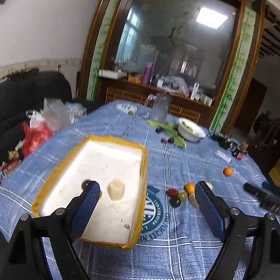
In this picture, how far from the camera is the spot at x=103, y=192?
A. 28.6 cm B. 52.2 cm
A
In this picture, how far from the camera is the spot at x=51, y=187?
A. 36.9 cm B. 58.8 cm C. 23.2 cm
C
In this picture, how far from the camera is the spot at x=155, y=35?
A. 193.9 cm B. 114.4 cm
B
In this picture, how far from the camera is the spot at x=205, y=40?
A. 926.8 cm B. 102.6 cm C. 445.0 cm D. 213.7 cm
B
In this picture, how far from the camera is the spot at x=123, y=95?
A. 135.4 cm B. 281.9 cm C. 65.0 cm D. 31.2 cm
A
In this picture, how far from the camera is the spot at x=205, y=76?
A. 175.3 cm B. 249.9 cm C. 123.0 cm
C
